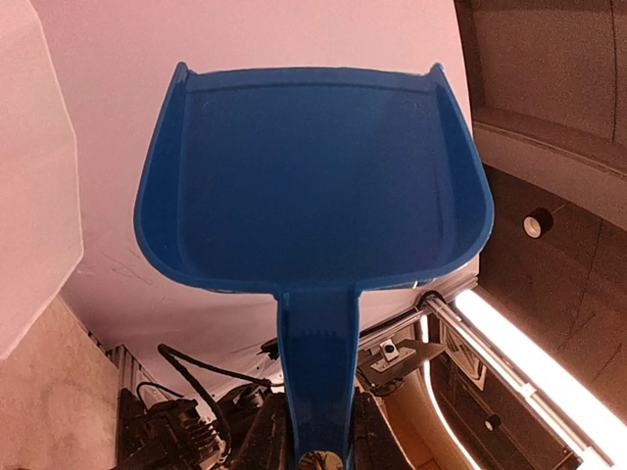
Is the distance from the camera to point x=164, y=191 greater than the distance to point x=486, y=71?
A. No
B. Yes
A
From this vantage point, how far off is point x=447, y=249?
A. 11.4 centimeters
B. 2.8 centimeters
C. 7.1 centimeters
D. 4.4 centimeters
A
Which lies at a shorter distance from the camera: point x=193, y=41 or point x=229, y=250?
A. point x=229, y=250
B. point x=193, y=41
A
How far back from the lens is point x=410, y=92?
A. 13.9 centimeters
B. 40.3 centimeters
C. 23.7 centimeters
A
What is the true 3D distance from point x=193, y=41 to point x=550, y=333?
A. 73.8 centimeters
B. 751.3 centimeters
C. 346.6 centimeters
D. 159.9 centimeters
C
